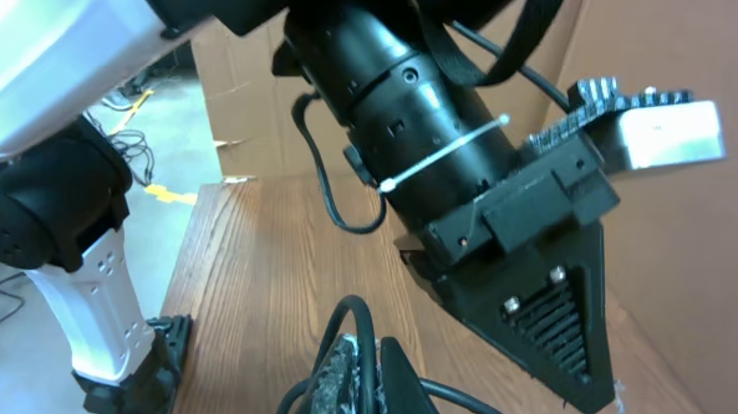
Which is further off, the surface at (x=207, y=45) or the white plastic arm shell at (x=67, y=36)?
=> The surface at (x=207, y=45).
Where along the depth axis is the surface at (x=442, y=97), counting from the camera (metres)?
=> About 0.148m.
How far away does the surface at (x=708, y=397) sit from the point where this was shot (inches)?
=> About 21.8in.
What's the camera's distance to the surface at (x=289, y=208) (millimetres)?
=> About 918mm.
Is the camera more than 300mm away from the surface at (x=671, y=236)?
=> Yes.
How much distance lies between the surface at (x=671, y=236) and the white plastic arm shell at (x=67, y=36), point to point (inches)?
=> About 29.2in.
